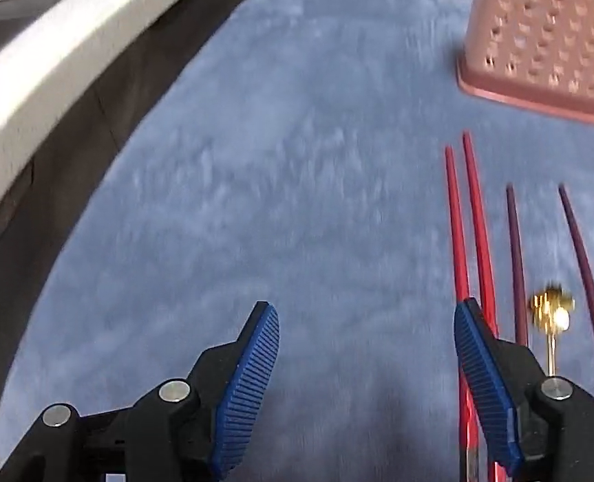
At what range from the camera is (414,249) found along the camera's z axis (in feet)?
0.792

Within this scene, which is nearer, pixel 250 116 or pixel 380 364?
pixel 380 364

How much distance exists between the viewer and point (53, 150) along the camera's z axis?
30.7 centimetres

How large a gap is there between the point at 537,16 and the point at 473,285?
20.4 cm

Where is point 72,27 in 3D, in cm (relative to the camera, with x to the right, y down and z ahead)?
(-21.5, -18.5, 31.3)

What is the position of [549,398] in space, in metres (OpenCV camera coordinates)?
(0.047, 0.032, 0.068)

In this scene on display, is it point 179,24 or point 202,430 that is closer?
point 202,430

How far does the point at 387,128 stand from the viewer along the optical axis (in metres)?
0.299

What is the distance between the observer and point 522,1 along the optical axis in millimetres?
236

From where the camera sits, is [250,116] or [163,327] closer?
[163,327]

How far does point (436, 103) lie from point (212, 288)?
0.224 meters

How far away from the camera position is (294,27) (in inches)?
15.40

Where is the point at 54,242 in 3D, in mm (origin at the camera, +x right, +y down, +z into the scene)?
(-212, 6, 326)

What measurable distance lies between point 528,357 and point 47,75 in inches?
13.46

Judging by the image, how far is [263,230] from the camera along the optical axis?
257 mm

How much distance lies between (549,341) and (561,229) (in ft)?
0.271

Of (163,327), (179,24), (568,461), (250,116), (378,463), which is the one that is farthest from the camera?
(179,24)

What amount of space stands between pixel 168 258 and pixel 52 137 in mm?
163

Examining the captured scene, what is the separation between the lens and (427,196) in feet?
0.861

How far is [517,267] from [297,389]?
143mm

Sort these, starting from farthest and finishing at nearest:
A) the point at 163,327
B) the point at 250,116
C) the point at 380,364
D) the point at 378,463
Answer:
the point at 250,116
the point at 163,327
the point at 380,364
the point at 378,463

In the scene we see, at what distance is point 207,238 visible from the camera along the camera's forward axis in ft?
0.842

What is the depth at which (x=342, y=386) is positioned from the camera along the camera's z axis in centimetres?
20.2
